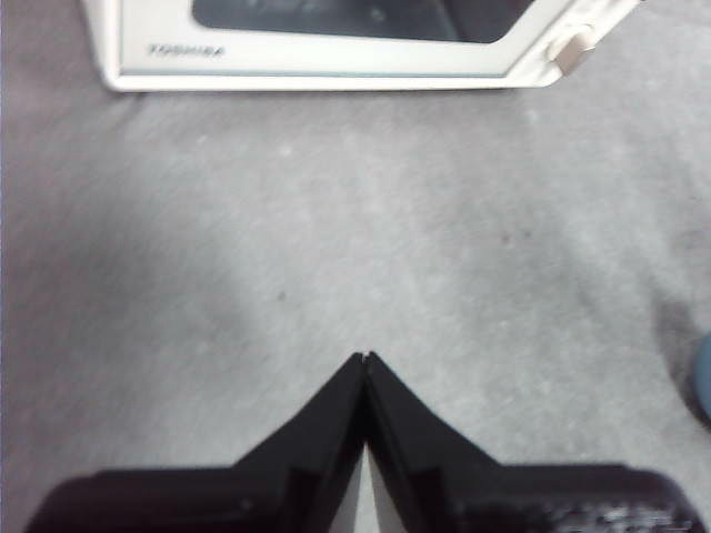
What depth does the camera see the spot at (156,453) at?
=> About 9.8 inches.
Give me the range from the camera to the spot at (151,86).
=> I'd say 11.5 inches.
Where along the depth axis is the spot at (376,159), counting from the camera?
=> Depth: 14.8 inches.
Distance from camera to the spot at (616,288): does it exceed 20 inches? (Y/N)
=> N.
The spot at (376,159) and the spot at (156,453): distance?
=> Just about 9.5 inches.
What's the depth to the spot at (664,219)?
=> It's about 19.3 inches away.
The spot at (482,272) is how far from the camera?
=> Estimated at 14.7 inches.
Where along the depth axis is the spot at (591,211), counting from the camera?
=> Around 17.8 inches.
